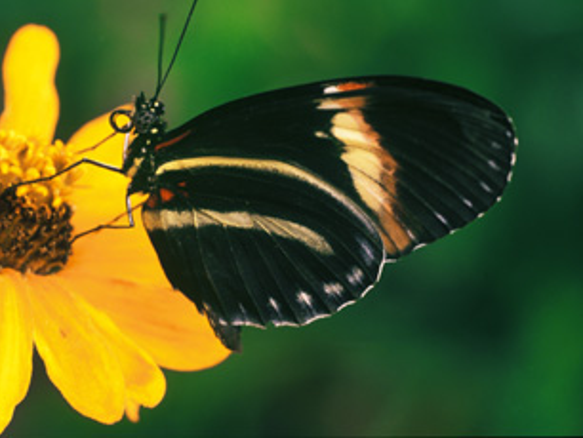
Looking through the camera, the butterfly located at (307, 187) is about 15.5 cm away.
